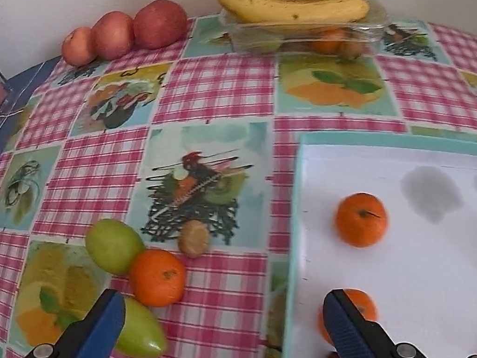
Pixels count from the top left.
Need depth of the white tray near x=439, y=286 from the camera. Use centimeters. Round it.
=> I'd estimate 16 centimeters.
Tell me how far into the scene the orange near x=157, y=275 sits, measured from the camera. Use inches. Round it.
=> Roughly 7 inches from the viewpoint.
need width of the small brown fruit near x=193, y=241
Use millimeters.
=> The small brown fruit near x=193, y=241: about 21 millimeters.
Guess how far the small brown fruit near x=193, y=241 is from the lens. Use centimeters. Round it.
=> Around 20 centimeters.
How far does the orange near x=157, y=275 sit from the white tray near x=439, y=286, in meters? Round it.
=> They're about 0.20 meters apart.
